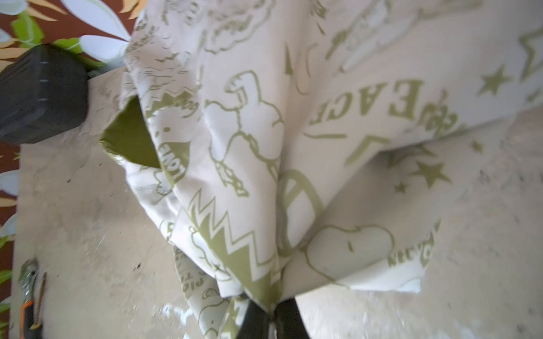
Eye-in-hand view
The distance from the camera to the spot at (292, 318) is 64mm.
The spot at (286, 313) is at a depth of 66mm.
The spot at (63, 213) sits 404mm from the camera.
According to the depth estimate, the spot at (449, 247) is 168mm from the camera.
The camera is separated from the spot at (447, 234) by 169mm.
